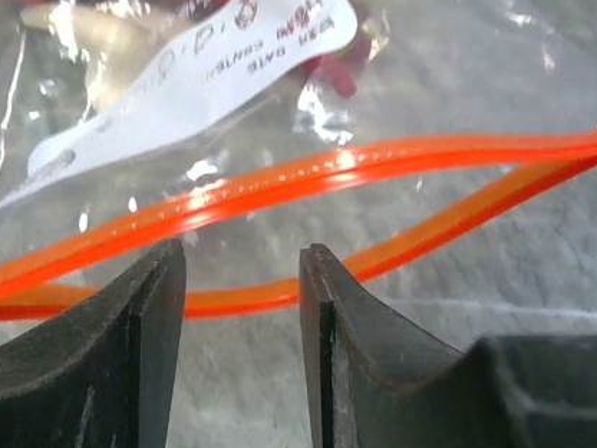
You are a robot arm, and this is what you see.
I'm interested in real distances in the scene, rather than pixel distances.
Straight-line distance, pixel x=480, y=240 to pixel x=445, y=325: 4 centimetres.
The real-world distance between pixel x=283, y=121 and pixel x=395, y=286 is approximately 9 centimetres.
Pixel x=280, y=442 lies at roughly 27 centimetres from the camera.
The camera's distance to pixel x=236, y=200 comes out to 16 centimetres.
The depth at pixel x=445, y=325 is 28 centimetres.
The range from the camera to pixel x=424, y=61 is 31 centimetres.
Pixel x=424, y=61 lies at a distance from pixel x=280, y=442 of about 19 centimetres.
